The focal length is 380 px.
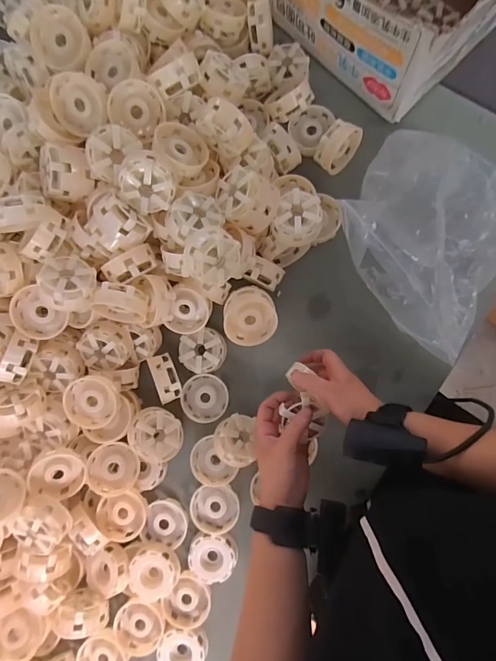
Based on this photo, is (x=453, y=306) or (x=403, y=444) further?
(x=453, y=306)

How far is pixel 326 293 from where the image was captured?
551mm

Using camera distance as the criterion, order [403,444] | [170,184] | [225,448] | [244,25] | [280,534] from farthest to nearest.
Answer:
[244,25] → [225,448] → [170,184] → [280,534] → [403,444]

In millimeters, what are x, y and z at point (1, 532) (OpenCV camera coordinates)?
(-316, 260, 488)

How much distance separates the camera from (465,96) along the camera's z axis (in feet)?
1.815

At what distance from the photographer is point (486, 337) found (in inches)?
45.43

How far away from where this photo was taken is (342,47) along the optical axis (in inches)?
20.08

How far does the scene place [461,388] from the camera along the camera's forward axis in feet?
3.834

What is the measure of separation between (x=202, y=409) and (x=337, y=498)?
23.1cm

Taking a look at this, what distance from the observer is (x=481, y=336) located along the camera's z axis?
115.2 cm

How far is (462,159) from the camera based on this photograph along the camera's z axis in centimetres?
51.7

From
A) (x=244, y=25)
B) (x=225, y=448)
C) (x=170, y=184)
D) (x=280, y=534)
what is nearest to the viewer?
(x=280, y=534)

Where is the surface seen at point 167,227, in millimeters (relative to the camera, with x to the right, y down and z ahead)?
(-97, -125, 458)

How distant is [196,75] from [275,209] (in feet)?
0.642

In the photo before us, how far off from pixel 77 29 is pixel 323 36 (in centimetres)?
32.2

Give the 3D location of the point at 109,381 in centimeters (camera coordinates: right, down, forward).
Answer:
(-18.2, 6.6, 49.7)

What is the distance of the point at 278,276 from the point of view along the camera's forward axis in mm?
515

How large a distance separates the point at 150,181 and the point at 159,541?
0.486 metres

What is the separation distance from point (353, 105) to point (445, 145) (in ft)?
0.528

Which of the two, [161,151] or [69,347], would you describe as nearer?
[161,151]

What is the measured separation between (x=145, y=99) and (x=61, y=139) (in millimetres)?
118

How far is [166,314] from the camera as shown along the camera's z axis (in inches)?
19.05

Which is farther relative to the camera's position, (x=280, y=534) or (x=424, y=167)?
(x=424, y=167)
